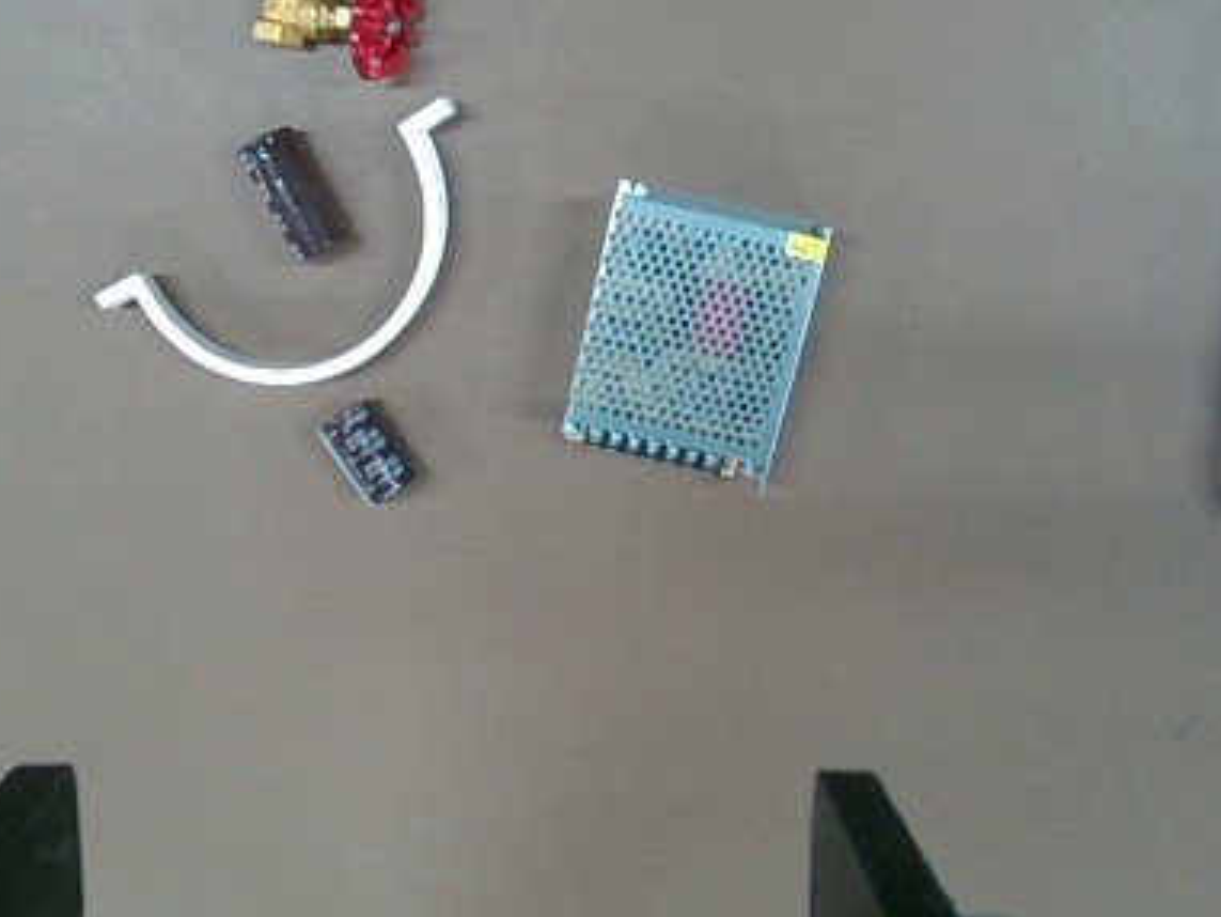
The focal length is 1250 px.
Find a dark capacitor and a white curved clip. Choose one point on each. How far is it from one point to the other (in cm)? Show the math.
Dark capacitor: at (302, 203), depth: about 59.1 cm
White curved clip: at (139, 290), depth: about 60.4 cm
Offset in the image plane: about 9.1 cm
Depth offset = 60.4 - 59.1 = 1.3 cm
Distance = sqrt(offset in the image plane^2 + depth offset^2) = sqrt(9.1^2 + 1.3^2) = 9.2 cm
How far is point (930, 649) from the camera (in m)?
0.63
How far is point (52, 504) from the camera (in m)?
0.65
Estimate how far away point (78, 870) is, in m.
0.15
